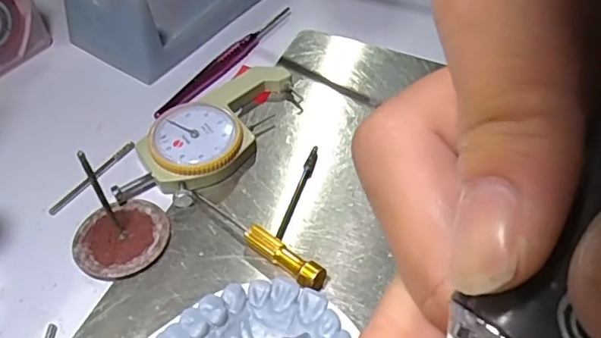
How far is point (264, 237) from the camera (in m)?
0.194
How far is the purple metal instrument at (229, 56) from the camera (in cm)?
26.7
